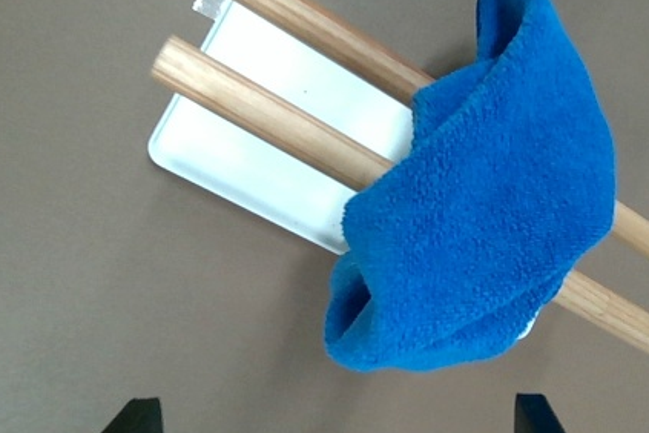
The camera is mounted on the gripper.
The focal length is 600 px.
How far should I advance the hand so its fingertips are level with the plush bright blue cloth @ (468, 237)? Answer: approx. 17 mm
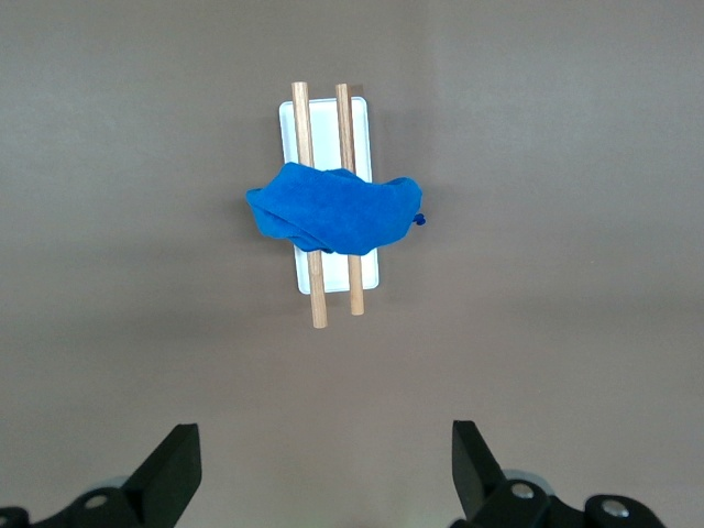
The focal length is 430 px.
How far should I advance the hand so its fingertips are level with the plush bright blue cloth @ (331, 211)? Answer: approx. 236 mm
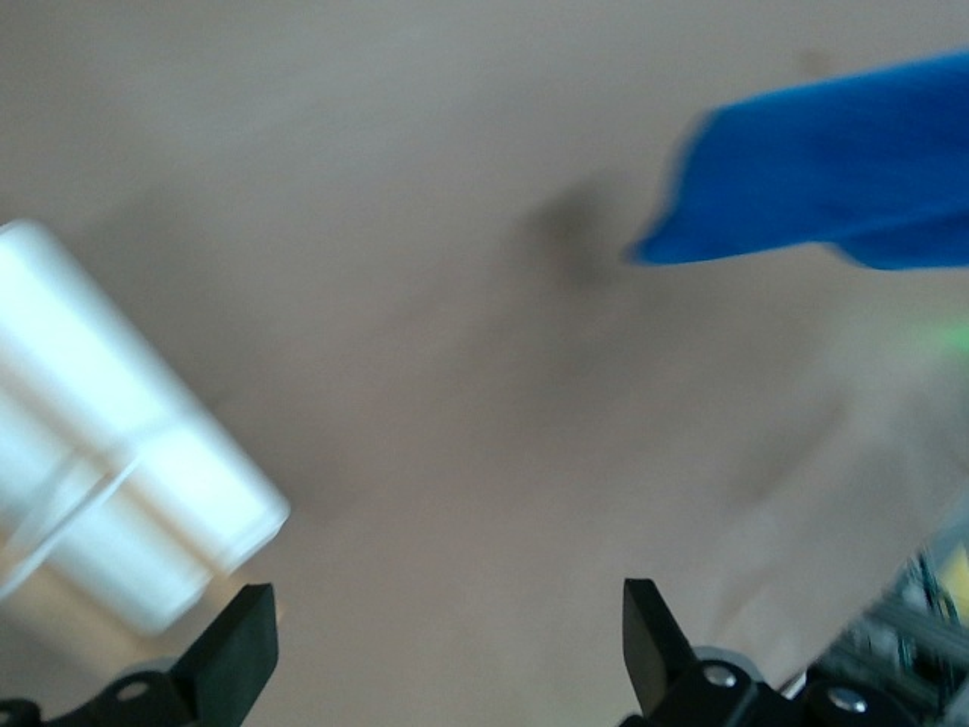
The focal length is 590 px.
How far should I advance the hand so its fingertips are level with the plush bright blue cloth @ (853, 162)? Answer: approx. 185 mm
